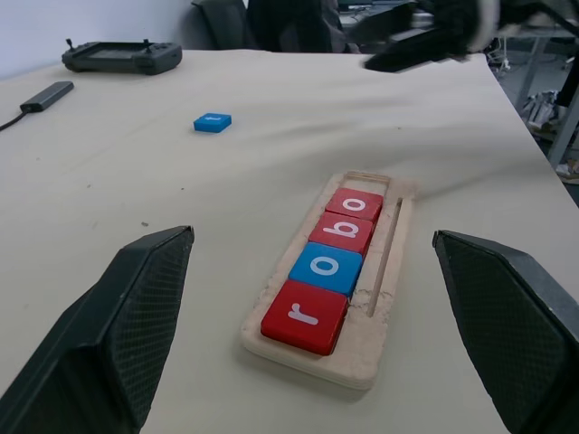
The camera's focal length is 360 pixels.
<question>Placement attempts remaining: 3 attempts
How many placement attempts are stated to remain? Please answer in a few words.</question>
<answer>3 attempts</answer>
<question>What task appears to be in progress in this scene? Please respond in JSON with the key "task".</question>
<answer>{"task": "placing lettered blocks into a wooden tray to spell a word"}</answer>
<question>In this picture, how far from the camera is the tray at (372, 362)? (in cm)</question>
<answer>14.8 cm</answer>
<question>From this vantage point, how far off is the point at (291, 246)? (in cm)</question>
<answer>21.2 cm</answer>
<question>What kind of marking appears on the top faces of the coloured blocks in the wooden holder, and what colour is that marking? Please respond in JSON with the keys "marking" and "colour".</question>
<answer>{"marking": "lowercase letters", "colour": "white"}</answer>
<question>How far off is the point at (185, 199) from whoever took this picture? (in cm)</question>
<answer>27.8 cm</answer>
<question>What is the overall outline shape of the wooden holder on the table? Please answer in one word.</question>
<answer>Rectangular</answer>
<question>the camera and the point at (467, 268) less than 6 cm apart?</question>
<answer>no</answer>
